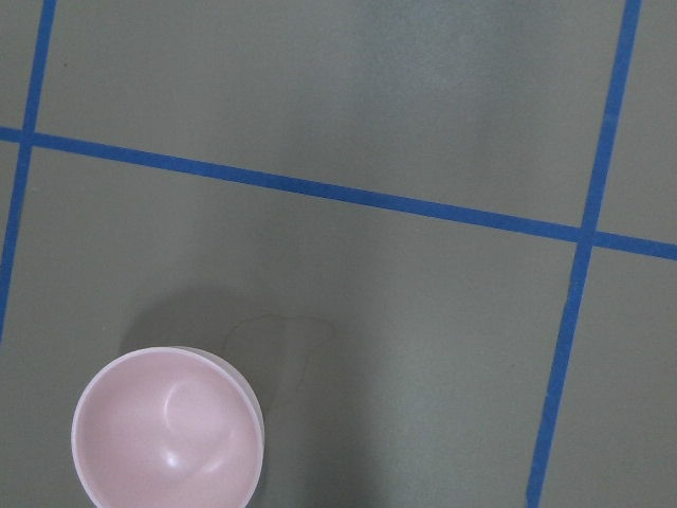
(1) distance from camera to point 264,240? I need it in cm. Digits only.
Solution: 33.2
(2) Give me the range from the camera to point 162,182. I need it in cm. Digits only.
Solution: 33.6
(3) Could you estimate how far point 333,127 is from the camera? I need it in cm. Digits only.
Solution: 32.4
